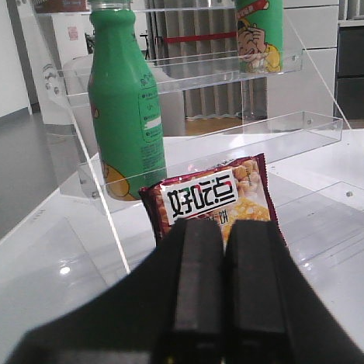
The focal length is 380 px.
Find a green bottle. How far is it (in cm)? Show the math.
Position in the image: (126, 108)
Edge pixels: (89, 98), (157, 88)
Size in pixels = sqrt((157 - 89)^2 + (98 - 88)^2) = 69 px
Physical size: about 6.5 cm
Distance from the camera = focal length * physical size / size in pixels = 380 * 6.5 / 69 = 35.8 cm
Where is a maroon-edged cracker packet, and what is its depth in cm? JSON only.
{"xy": [211, 195], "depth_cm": 37.7}
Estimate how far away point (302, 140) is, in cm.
50.3
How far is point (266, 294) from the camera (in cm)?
7.7
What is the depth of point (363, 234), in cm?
49.3
